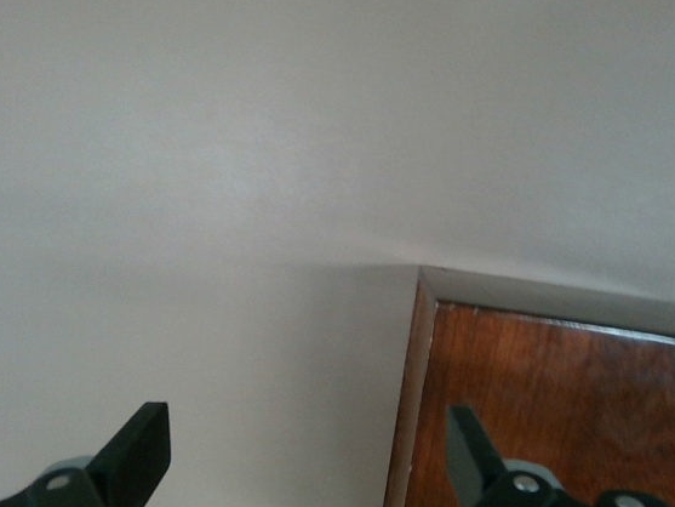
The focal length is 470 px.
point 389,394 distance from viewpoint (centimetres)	52.6
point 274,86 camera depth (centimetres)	51.3
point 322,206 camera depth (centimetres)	51.7
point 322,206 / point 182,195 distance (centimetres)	16.3
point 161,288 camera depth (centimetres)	54.9
